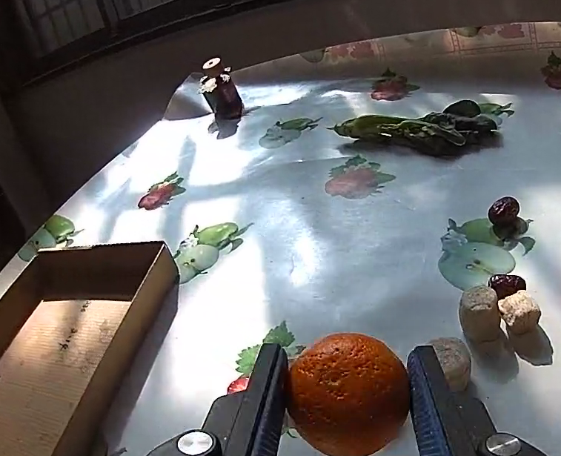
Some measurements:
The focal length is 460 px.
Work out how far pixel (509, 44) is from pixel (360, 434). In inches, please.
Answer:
Estimated: 26.0 in.
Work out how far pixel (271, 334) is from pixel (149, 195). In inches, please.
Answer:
Estimated: 13.5 in.
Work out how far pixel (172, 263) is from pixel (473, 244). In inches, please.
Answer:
Estimated: 10.6 in.
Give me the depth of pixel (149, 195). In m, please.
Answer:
Close to 0.602 m.
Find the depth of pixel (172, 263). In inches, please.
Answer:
Estimated at 16.6 in.
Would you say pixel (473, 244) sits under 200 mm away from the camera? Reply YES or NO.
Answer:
NO
